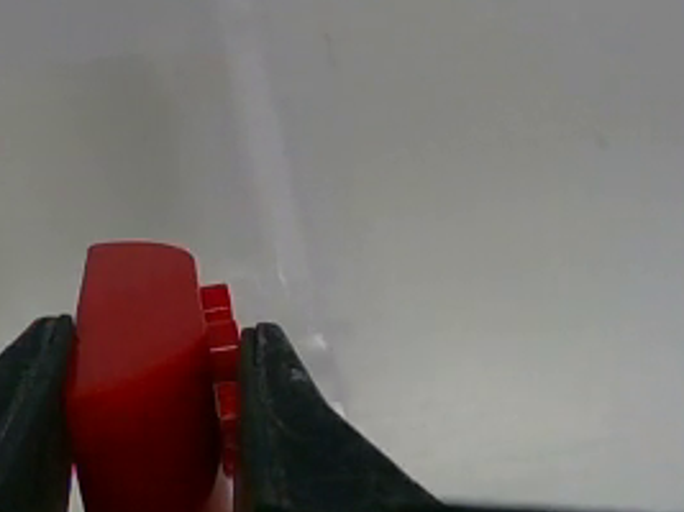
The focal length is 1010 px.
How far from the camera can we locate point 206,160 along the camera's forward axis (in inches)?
12.76

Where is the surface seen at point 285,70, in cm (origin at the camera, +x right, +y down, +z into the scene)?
(-2.0, -6.4, 34.4)

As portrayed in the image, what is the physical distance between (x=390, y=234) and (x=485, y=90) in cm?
6.5

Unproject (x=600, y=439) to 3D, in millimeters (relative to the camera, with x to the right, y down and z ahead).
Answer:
(85, 61, 352)

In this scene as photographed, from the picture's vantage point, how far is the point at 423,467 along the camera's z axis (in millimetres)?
331

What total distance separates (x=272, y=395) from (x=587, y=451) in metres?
0.258

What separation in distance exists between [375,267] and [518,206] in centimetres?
5.8

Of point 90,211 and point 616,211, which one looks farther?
point 616,211

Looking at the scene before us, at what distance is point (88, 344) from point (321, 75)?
230 millimetres

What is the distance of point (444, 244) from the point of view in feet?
1.145

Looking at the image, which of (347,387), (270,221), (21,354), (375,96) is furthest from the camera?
(375,96)

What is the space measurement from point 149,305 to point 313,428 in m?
0.046

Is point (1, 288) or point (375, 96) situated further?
point (375, 96)

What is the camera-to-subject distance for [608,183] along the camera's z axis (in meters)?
0.373

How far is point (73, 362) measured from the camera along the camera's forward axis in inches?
5.00

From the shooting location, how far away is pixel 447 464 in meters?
0.334

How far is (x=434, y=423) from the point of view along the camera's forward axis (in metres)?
0.335

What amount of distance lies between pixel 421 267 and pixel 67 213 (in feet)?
0.390

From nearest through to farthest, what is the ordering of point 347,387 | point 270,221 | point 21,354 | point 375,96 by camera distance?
point 21,354
point 270,221
point 347,387
point 375,96

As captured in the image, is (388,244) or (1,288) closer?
(1,288)

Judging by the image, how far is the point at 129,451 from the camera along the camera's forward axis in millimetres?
120

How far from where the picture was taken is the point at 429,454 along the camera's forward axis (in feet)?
1.091

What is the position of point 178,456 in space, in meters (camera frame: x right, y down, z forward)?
(-0.020, 0.025, 0.123)
